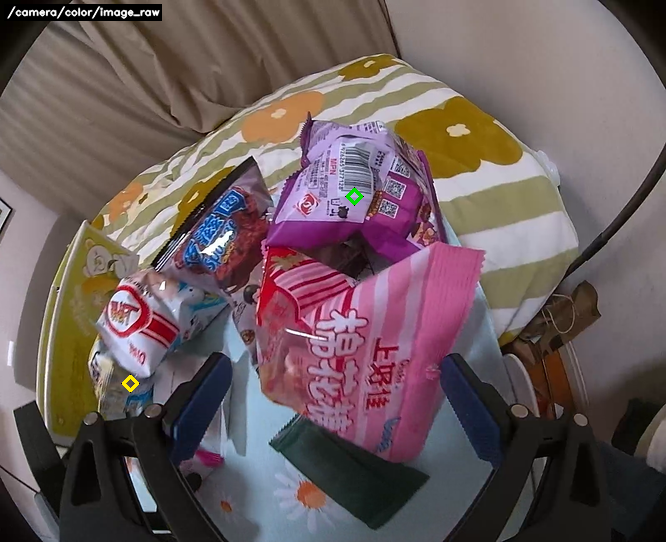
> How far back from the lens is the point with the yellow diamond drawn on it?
161 millimeters.
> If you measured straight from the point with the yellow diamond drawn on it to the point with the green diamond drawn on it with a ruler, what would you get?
237 millimeters.
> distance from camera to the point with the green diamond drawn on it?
139 millimeters.
